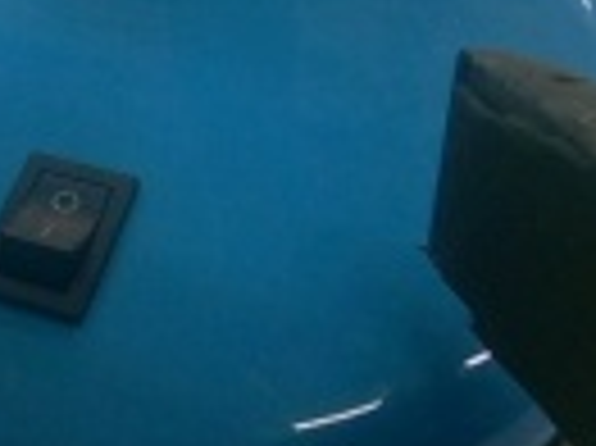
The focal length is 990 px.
**Question:** Which is nearest the camera out of the surface at (43, 170) and the surface at (466, 6)?
**Answer:** the surface at (43, 170)

**Question:** Is the surface at (311, 425) nearer to the camera than the surface at (543, 15), or the other way round?
**Answer:** the surface at (311, 425)

**Question:** Give the depth of the small black rocker switch at (56, 238) relative to the camera. I need it in centimetres. A rough figure will do. Say it as you would aloud.
**Answer:** twelve centimetres

**Question:** Determine whether the surface at (247, 302) is positioned at a distance of less than 20 centimetres from the camera. True or false?
**Answer:** true

**Question:** How far is the surface at (47, 111) from where the picture was taken (centimetres)? A rough figure will do. Say it as you would aloud.
**Answer:** thirteen centimetres

**Question:** So how far away from us is the surface at (102, 316) in this picture (centimetres)? A rough figure will do. Say it as you would aloud.
**Answer:** twelve centimetres

**Question:** Q: distance between the surface at (102, 316) and the small black rocker switch at (56, 238) (centimetres)? A rough figure will do. Say it as you would aloud.
**Answer:** one centimetre

**Question:** Could you tell me how far apart the surface at (47, 111) and the surface at (543, 15) really are (centimetres)? A rough figure will do. Say it as you would aloud.
**Answer:** seven centimetres

